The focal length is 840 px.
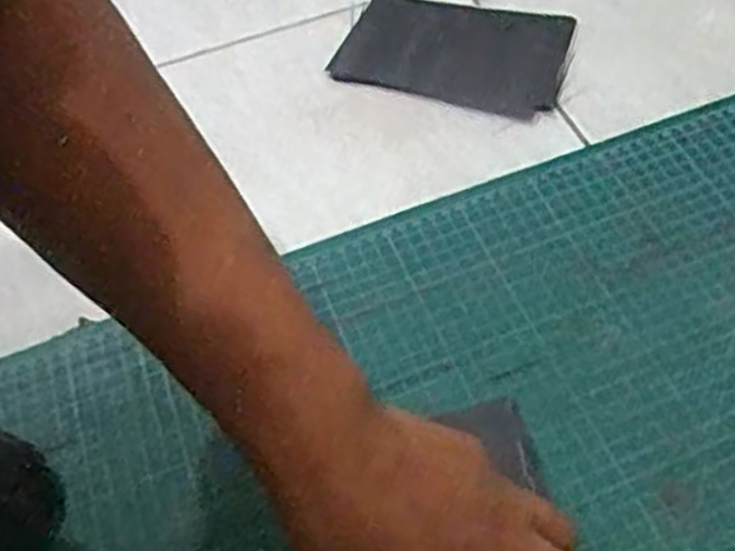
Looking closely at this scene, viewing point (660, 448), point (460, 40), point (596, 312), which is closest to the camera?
point (660, 448)

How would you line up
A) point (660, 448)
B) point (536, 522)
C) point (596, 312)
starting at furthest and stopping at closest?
point (596, 312) → point (660, 448) → point (536, 522)

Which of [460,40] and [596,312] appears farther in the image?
[460,40]

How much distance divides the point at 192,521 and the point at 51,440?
0.307 ft

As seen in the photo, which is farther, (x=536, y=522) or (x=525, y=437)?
(x=525, y=437)

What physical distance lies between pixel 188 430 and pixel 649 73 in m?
0.417

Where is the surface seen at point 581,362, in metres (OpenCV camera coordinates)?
(0.119, 0.048, 0.461)

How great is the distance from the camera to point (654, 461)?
1.384ft

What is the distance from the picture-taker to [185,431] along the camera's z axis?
18.10 inches

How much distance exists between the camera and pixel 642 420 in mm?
437

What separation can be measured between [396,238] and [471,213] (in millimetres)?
50

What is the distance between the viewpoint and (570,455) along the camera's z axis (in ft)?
1.411

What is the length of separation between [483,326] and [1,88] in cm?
28.1

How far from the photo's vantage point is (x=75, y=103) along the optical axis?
307 mm

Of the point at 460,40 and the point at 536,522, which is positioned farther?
the point at 460,40

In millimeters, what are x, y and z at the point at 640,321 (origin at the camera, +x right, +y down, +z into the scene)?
(155, 26, 468)

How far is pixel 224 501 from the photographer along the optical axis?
17.28 inches

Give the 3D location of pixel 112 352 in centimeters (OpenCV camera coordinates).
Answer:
(-14.6, 4.4, 49.2)

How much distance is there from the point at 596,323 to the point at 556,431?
2.78 inches

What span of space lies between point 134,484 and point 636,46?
0.461 meters

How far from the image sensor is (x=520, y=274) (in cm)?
49.8

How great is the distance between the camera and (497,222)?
51.9 centimetres

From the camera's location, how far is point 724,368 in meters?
0.446
